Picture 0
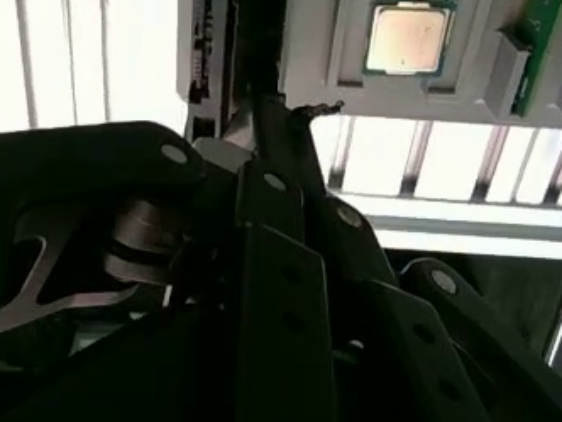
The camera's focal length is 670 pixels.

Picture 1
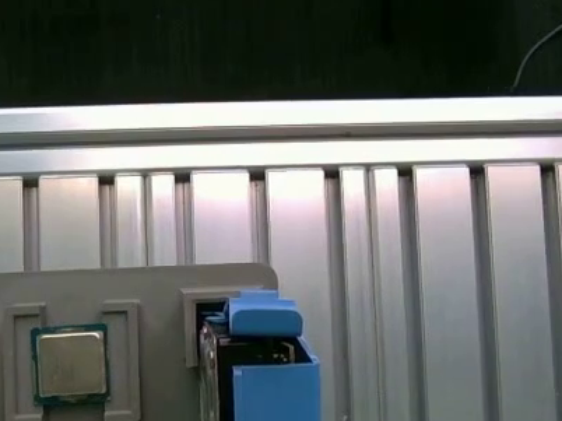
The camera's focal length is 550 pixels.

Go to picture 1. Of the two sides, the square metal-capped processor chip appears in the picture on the left.
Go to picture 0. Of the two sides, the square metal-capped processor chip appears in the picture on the right.
